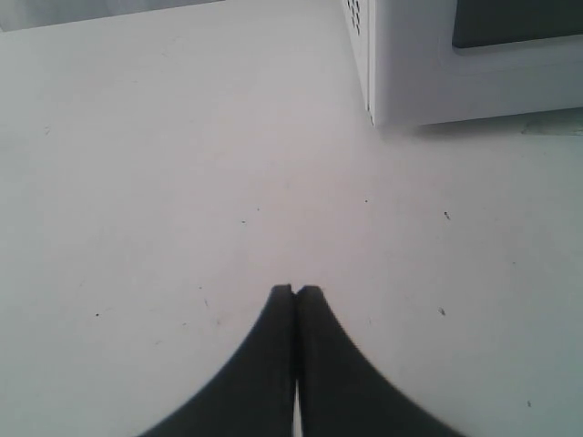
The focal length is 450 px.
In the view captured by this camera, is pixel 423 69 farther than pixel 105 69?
No

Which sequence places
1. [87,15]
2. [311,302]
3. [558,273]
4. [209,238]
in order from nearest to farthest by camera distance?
1. [311,302]
2. [558,273]
3. [209,238]
4. [87,15]

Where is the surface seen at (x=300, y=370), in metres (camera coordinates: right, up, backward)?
(0.002, -0.035, -0.092)

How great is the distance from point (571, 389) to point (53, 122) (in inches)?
19.51

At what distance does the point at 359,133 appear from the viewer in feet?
1.263

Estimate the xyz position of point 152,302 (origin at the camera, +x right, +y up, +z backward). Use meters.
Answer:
(-0.088, -0.067, -0.290)

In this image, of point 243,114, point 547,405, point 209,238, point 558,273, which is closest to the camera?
point 547,405

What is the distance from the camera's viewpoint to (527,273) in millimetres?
267

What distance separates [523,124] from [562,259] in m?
0.141

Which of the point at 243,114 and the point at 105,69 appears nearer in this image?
the point at 243,114

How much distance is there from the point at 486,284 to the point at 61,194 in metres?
0.338

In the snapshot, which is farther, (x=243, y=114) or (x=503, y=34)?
(x=243, y=114)

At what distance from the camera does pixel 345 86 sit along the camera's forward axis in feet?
1.448

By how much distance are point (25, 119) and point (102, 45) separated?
173mm

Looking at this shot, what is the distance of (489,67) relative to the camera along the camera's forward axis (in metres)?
0.322

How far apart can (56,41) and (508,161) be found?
61.5cm

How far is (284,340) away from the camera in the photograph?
0.288 feet

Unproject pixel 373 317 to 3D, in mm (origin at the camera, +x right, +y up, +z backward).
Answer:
(48, -69, -259)

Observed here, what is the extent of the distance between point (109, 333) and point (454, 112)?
0.289 metres

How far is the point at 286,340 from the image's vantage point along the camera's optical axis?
88mm

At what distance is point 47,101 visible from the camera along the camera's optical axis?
1.685ft

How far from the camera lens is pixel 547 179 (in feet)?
1.053

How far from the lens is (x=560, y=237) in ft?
0.929
